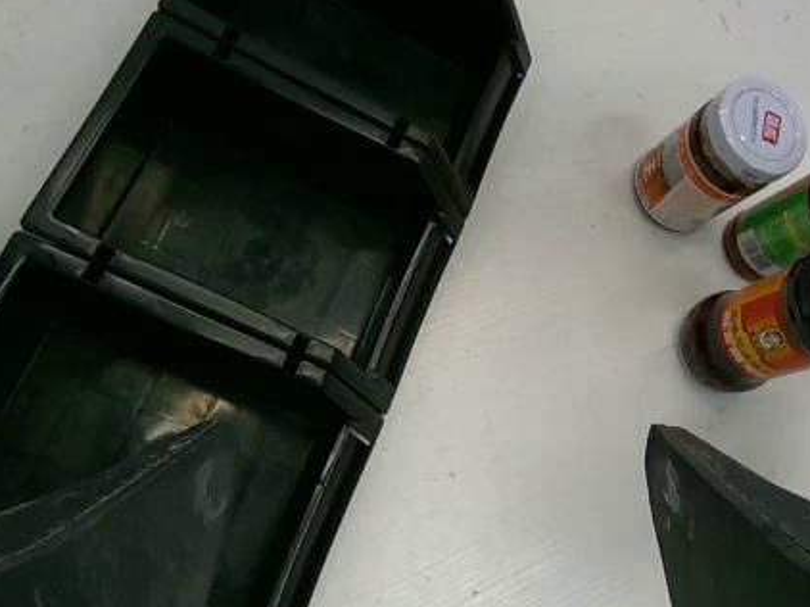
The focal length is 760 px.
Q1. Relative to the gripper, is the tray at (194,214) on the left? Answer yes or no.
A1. yes

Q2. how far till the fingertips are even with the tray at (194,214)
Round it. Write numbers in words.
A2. twenty-three centimetres

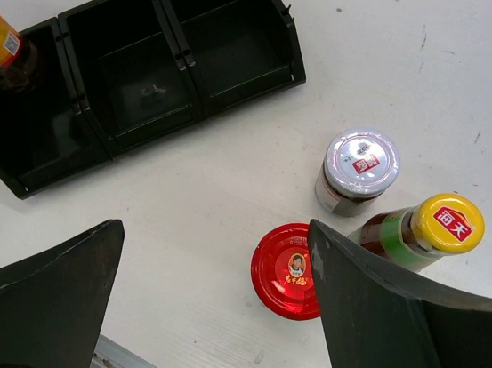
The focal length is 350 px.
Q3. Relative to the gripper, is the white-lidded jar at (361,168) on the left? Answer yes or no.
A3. no

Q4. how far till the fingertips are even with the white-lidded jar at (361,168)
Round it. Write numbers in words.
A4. twelve centimetres

